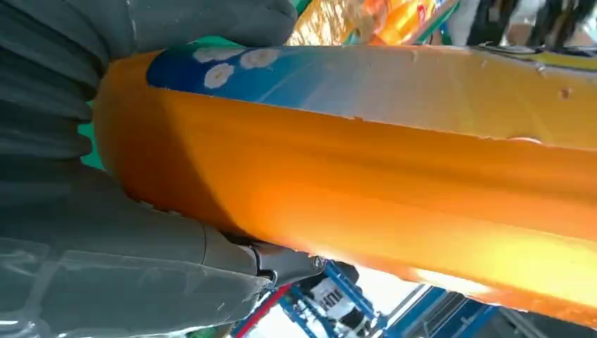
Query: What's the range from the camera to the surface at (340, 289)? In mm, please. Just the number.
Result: 2225
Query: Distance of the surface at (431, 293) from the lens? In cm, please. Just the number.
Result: 391.0
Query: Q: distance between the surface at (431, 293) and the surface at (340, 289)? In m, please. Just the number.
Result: 2.311
